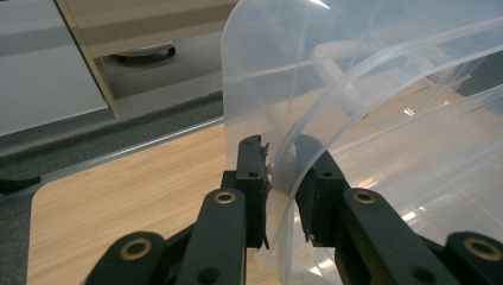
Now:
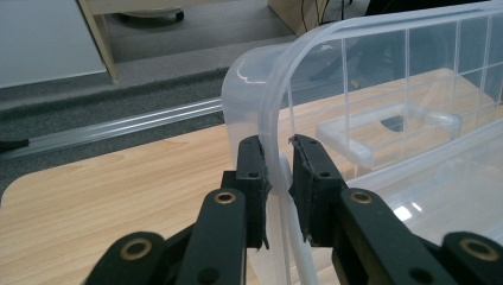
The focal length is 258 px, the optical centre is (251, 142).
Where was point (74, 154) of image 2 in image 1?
hidden
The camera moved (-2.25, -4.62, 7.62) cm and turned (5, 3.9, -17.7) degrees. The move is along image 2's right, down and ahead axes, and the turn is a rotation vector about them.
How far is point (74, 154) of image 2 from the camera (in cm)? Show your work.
Match in image 1: hidden, so can't triangulate
Depth by eye ≈ 100.2 cm
